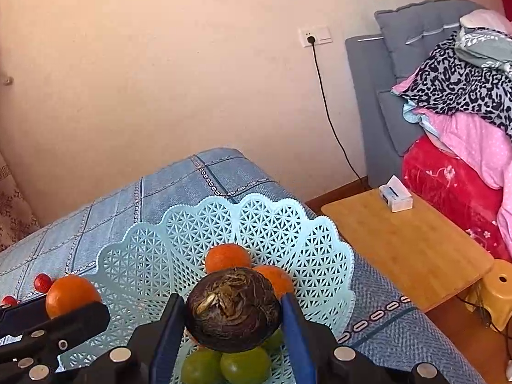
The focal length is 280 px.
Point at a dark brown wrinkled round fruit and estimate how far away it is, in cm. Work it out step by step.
Position in the image: (233, 305)
Edges: (188, 309), (280, 309)
Size in the image = 280 - 188 = 92 px
True size ≈ 3.8 cm
Distance from the camera = focal length · true size / size in the image = 280 · 3.8 / 92 = 11.6 cm
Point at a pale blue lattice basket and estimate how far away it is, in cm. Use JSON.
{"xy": [157, 261], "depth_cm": 26.9}
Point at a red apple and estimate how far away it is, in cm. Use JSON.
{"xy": [42, 282], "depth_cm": 33.5}
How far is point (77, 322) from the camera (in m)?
0.124
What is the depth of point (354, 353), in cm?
7.3
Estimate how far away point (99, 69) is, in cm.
94.2
